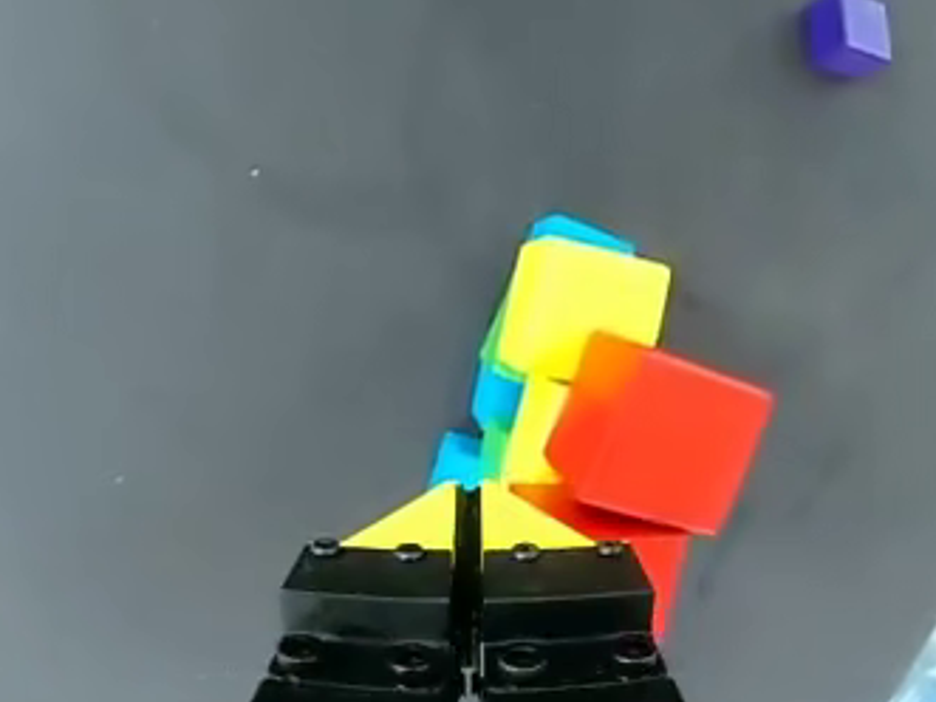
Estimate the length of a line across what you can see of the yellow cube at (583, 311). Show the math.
Physical span ≈ 2.9 cm
Edges: (570, 379), (596, 248)
Span in pixels = √((596 - 570)² + (379 - 248)²) = 134 px
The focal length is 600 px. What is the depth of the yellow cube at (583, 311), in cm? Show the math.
Depth = focal length · physical span / span in pixels = 600 · 2.9 / 134 = 13.0 cm
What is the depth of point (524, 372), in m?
0.126
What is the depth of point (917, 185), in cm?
23.7
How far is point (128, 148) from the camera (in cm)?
19.6
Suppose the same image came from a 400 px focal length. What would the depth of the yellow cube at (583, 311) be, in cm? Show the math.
Depth = focal length · physical span / span in pixels = 400 · 2.9 / 134 = 8.7 cm
